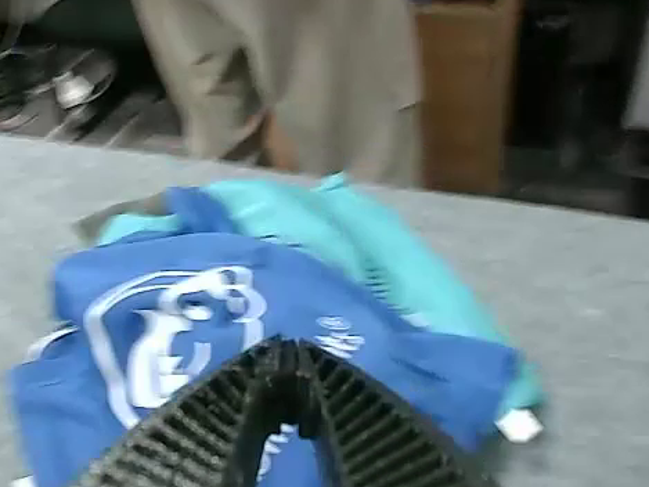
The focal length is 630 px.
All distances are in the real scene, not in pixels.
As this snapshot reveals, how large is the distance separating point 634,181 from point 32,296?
1.165 m

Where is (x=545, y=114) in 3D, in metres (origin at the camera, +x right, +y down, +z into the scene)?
(0.529, -0.309, 1.501)

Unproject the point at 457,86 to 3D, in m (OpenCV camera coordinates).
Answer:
(0.259, -0.307, 1.227)

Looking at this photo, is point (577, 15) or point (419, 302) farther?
point (577, 15)

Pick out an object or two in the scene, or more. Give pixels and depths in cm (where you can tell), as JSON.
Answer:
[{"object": "blue shirt", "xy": [163, 329]}, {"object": "small white tag", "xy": [518, 426], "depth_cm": 35.2}]

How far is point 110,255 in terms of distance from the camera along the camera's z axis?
0.409 meters

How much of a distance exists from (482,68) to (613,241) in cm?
82.1

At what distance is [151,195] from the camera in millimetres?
569

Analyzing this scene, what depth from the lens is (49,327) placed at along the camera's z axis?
47.8cm

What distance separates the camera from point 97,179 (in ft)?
1.969

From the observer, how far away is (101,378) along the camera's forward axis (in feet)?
1.211

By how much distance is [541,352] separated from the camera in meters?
0.387

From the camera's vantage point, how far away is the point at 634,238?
1.436 ft

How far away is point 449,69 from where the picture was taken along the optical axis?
1207 millimetres

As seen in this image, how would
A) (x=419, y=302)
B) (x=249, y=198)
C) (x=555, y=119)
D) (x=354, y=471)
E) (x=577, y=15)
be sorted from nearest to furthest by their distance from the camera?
(x=354, y=471), (x=419, y=302), (x=249, y=198), (x=577, y=15), (x=555, y=119)

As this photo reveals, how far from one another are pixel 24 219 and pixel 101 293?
240 millimetres

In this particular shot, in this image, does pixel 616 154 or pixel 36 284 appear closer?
pixel 36 284

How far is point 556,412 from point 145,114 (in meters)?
1.611
